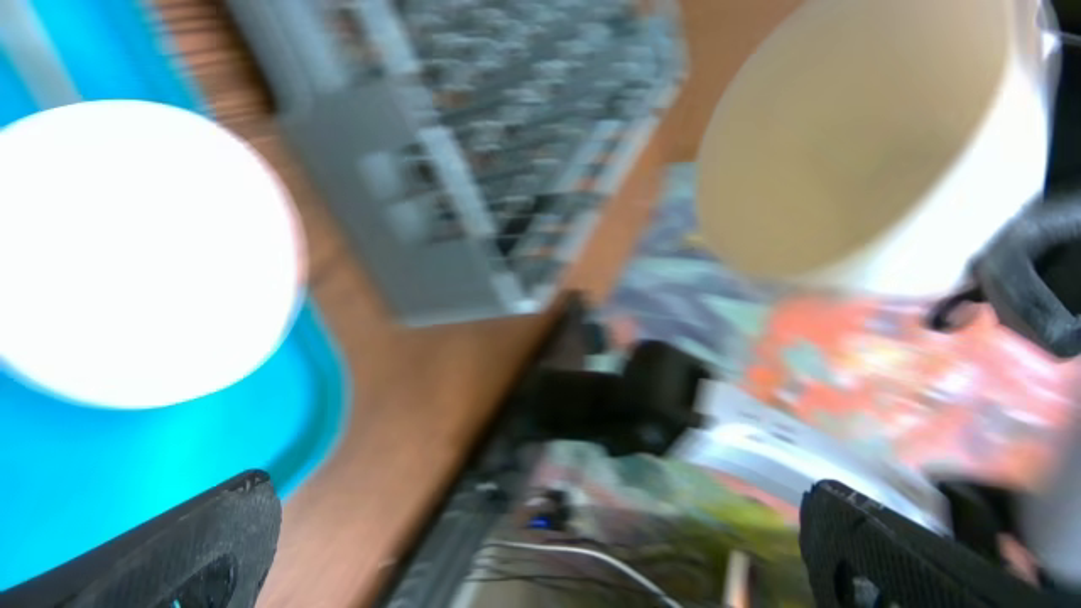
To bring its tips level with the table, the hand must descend 0.243m.
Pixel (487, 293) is 0.085m above the table.
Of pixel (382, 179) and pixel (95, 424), pixel (382, 179) is higher.
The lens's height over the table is 0.296m.
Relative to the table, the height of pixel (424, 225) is 0.064m.
